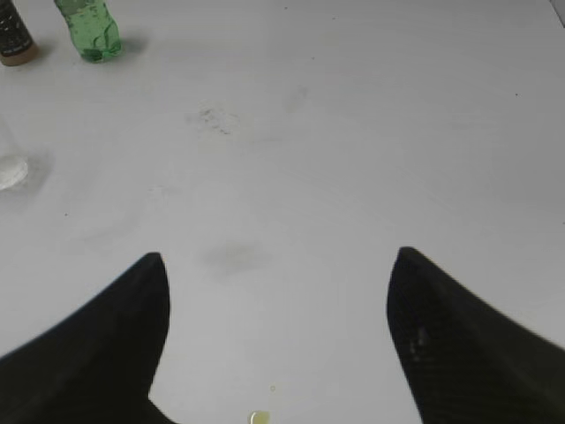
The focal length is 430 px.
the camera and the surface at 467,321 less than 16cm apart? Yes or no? Yes
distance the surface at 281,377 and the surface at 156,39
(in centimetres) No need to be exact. Estimated: 48cm.
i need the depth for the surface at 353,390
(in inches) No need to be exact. Close to 12in.
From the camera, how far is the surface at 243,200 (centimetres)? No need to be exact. Around 41cm.
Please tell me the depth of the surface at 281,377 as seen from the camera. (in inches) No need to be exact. It's about 12in away.
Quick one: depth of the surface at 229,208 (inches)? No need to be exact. 16in or so.
